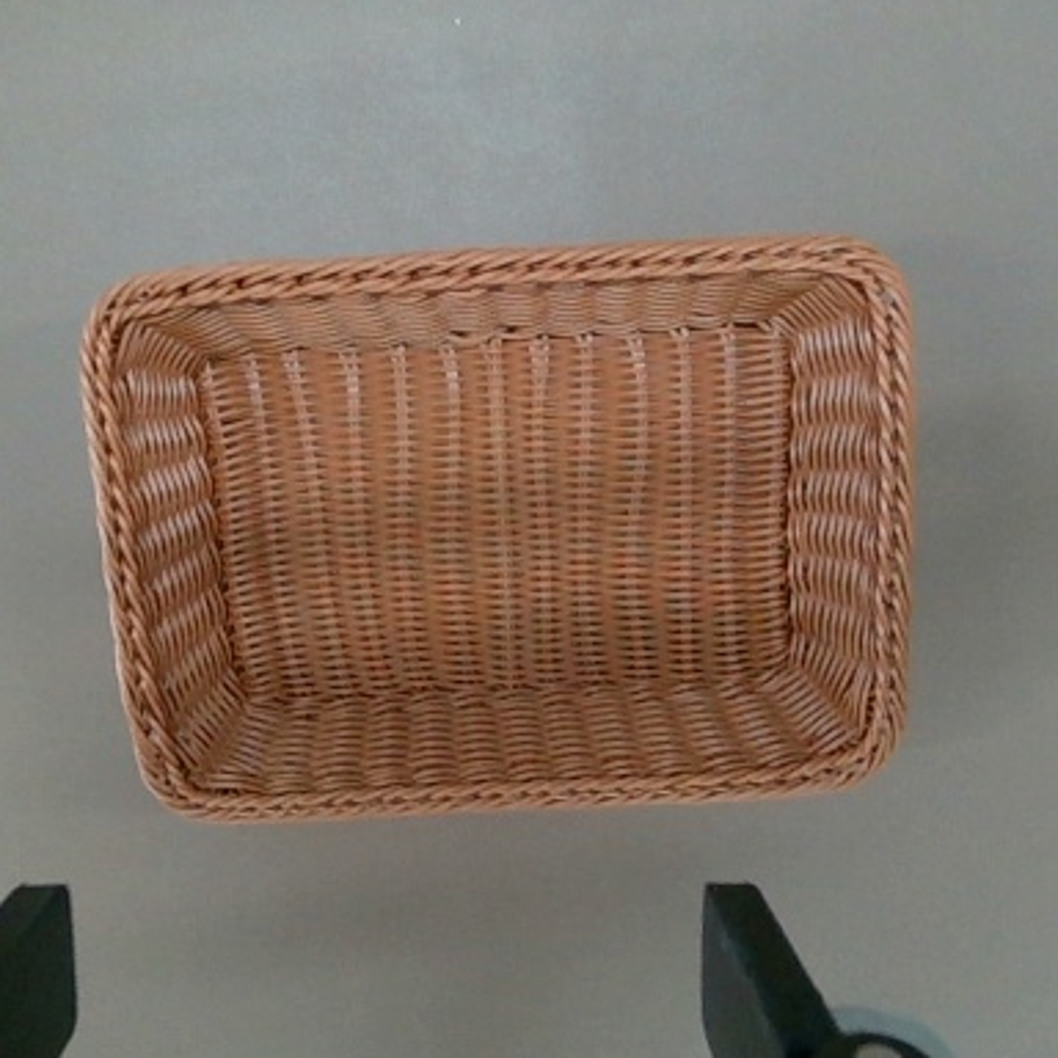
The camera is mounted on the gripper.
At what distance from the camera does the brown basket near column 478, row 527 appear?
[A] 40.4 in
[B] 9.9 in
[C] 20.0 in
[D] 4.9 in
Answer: C
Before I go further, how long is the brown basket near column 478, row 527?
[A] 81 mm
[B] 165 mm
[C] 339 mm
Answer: C
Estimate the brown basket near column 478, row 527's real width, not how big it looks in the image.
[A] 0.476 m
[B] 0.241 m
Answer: B
